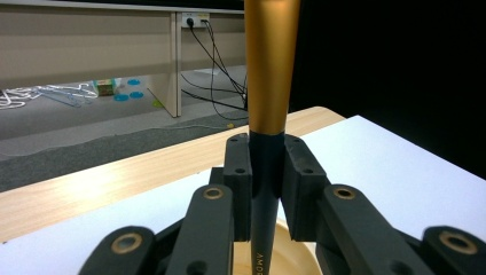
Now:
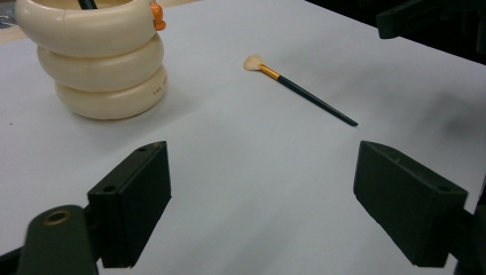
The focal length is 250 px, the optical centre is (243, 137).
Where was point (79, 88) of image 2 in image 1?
out of view
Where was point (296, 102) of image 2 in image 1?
out of view
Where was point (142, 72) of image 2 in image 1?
out of view
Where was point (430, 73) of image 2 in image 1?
out of view
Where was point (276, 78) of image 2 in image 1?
out of view
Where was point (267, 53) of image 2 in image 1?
hidden
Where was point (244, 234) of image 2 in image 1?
out of view
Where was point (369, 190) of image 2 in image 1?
on the gripper
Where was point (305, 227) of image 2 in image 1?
out of view
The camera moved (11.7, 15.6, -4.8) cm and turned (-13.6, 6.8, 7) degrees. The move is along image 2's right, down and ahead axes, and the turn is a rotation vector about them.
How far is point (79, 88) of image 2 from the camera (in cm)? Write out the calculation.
Match in image 1: out of view, so can't triangulate
Depth by eye ~ 20.7 cm
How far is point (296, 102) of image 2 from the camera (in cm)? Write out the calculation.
Match in image 1: out of view, so can't triangulate
Depth by eye ~ 29.2 cm
